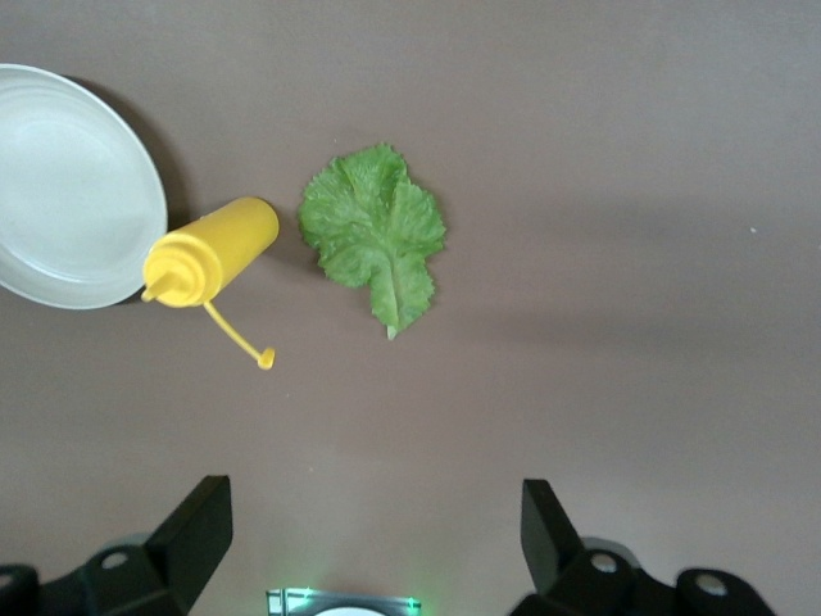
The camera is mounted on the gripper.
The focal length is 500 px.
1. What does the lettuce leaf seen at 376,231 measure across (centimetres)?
11 cm.
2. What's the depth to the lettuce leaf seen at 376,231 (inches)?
16 in.
